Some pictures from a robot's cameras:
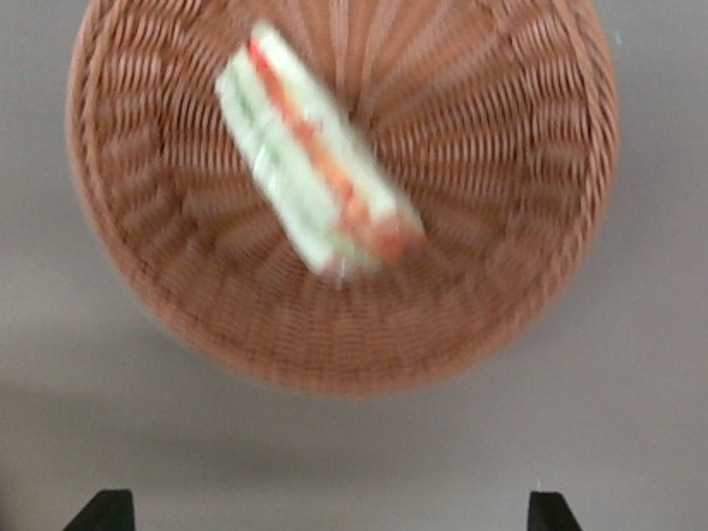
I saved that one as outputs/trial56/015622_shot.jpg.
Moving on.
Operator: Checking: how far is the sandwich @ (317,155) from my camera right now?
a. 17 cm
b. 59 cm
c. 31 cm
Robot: c
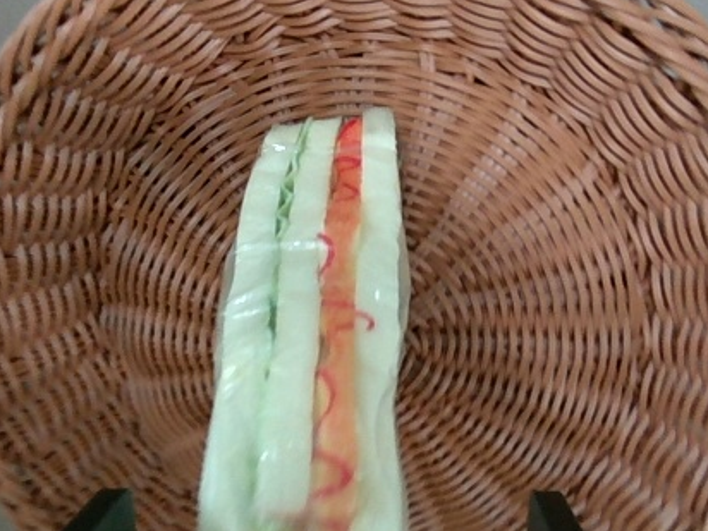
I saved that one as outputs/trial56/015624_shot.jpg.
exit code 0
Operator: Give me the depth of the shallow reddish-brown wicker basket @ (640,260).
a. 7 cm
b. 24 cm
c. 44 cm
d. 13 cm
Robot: b
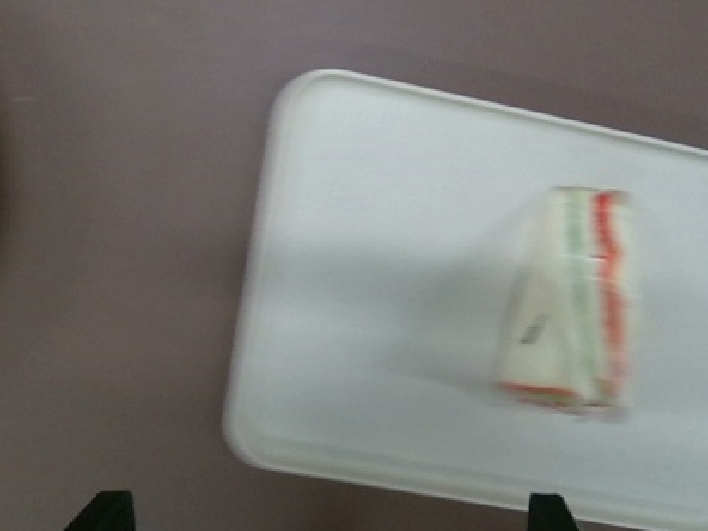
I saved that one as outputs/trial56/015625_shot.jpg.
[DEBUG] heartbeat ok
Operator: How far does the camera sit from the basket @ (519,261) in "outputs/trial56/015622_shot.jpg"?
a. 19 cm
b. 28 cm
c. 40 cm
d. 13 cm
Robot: c
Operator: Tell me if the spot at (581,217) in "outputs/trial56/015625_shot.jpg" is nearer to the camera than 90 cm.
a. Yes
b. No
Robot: a
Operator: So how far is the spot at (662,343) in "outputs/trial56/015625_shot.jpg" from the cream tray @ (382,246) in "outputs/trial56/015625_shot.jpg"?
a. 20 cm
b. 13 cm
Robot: a
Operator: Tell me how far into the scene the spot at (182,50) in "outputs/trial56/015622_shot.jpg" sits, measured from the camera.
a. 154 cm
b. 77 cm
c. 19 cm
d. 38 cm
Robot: d
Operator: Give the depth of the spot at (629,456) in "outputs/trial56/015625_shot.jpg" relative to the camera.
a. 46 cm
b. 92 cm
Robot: a
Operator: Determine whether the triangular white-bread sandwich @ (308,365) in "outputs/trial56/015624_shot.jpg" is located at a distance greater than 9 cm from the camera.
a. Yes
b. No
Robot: a
